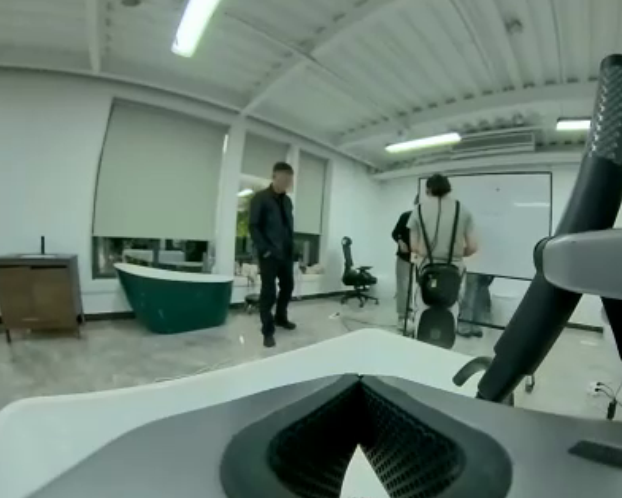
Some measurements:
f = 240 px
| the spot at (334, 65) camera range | 2.1 m |
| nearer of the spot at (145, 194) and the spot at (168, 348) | the spot at (168, 348) |
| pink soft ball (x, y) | no pink soft ball in view |
